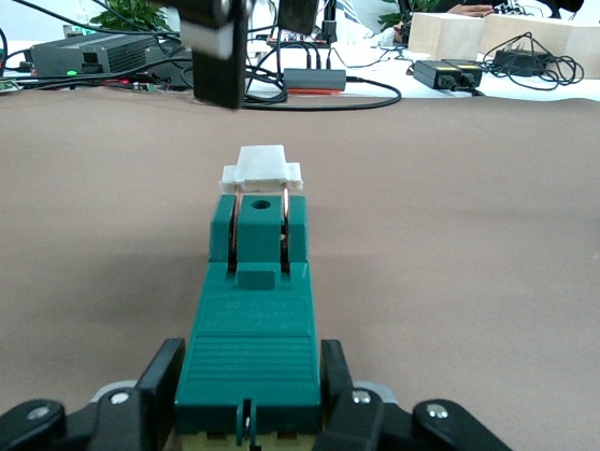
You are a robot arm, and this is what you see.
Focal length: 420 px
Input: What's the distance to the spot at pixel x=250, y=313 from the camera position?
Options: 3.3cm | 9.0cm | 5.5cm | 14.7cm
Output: 14.7cm
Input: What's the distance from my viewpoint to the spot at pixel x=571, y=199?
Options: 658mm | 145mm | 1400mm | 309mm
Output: 309mm
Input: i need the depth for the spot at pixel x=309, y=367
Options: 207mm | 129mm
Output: 129mm
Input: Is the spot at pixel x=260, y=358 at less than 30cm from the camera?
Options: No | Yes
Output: Yes
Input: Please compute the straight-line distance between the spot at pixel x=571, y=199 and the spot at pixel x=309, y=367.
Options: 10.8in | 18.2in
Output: 10.8in
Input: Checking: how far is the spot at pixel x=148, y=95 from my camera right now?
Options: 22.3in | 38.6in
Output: 22.3in
